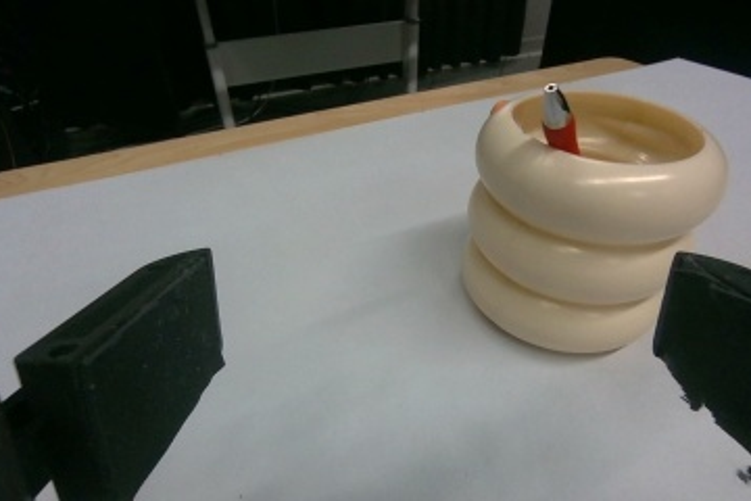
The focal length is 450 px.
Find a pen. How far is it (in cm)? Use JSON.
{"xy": [558, 122], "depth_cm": 16.3}
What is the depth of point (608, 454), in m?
0.182
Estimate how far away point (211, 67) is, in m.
1.483
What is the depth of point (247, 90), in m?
1.949
